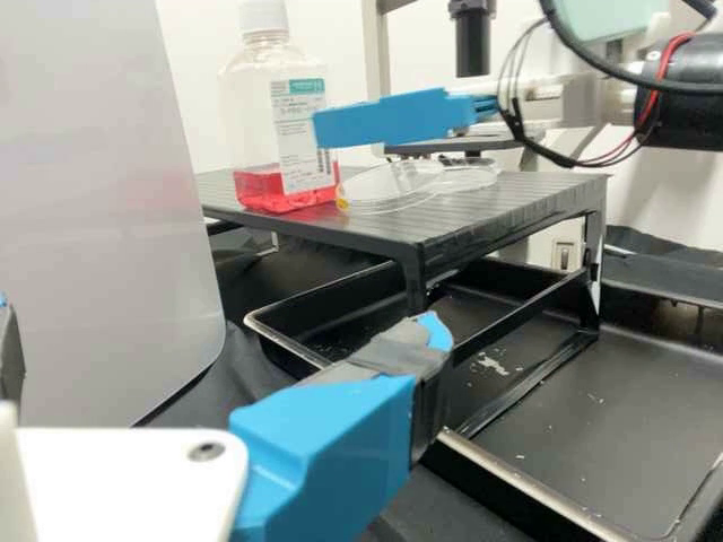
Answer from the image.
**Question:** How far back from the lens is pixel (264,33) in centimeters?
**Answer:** 40.8 centimeters

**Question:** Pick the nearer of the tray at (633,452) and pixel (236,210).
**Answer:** the tray at (633,452)

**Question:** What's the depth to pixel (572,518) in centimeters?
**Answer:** 24.0 centimeters

